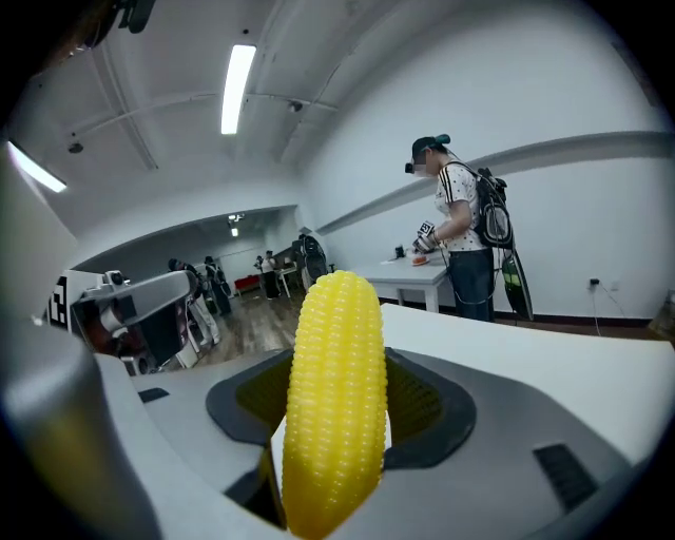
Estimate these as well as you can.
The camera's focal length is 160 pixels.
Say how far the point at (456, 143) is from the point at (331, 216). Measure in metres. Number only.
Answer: 2.15
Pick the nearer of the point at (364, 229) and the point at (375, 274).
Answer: point at (375, 274)
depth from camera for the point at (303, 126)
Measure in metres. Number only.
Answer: 2.04
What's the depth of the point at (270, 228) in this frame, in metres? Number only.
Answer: 5.92
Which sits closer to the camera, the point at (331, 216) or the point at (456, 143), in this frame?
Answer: point at (456, 143)
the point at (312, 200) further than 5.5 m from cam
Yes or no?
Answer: No
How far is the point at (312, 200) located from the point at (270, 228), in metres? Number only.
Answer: 3.54
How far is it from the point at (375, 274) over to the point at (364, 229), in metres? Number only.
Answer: 1.36
